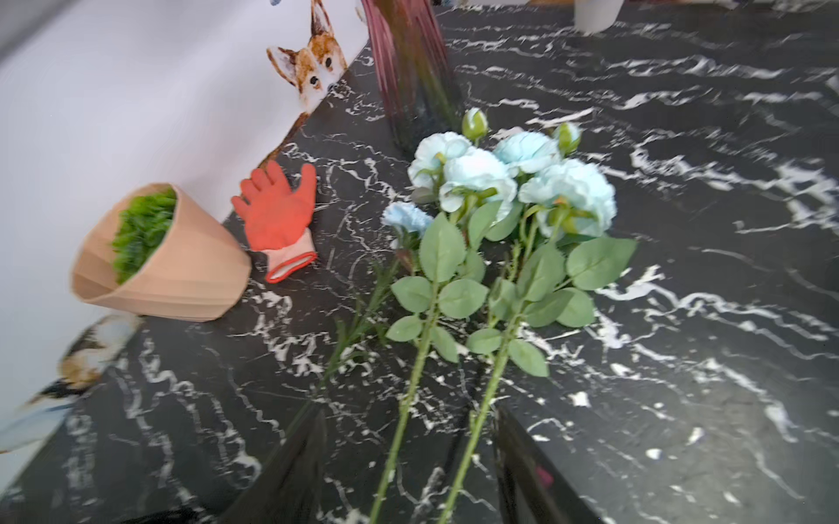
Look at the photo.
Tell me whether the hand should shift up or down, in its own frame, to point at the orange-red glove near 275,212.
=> down
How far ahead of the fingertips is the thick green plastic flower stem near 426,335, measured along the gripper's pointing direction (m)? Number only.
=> 0.132
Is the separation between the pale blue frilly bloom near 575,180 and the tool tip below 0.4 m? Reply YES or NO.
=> YES
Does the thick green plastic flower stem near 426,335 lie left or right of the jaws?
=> right
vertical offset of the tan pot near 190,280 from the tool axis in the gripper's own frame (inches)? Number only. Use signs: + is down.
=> 2.9
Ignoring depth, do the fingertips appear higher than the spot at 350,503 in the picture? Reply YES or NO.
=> YES
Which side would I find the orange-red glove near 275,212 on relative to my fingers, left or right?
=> left
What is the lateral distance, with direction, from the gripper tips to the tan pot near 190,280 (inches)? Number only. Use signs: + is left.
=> 9.2
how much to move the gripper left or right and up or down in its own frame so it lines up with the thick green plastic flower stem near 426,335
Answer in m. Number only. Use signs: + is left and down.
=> (-0.013, 0.082)
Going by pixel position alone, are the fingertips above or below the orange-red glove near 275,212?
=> below
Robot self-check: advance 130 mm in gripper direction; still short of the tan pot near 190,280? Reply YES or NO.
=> YES
